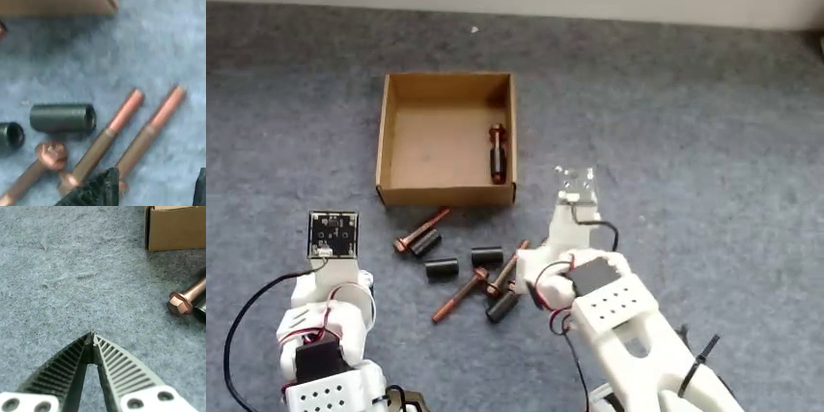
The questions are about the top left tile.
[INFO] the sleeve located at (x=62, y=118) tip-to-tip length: 37 millimeters.
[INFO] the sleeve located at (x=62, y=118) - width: 16 millimeters.
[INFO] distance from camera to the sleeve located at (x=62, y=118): 148 millimeters.
